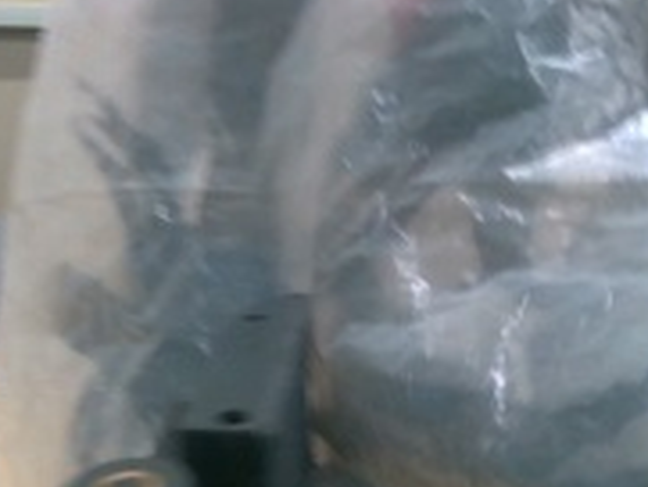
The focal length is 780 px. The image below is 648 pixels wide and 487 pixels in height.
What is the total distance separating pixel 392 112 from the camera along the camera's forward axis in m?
0.090

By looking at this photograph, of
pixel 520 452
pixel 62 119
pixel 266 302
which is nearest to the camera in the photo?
pixel 520 452

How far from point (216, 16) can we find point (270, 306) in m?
0.038

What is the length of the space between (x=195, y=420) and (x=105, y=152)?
52 millimetres

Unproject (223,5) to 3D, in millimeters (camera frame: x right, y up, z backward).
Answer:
(-13, 30, -103)

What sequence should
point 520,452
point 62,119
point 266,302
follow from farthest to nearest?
point 62,119 → point 266,302 → point 520,452

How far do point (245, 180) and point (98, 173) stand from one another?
0.025 m

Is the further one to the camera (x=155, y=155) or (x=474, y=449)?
(x=155, y=155)

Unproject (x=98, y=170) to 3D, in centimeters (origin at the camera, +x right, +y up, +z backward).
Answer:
(-3.2, 1.0, -11.5)

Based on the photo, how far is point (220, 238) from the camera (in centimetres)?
10.5

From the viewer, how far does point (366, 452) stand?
0.086m

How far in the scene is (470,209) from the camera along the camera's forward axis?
86 mm

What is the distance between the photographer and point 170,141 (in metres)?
0.108

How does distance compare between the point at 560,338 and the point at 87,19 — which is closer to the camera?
the point at 560,338

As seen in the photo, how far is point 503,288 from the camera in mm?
83

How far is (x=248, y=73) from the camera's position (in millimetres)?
104

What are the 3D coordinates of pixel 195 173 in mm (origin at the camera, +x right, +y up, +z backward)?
(-17, 9, -107)

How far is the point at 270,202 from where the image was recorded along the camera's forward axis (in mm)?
101

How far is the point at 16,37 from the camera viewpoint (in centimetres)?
144.9

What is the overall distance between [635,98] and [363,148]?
0.101 ft

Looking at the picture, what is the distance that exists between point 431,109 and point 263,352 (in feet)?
0.110

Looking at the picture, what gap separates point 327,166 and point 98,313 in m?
0.045
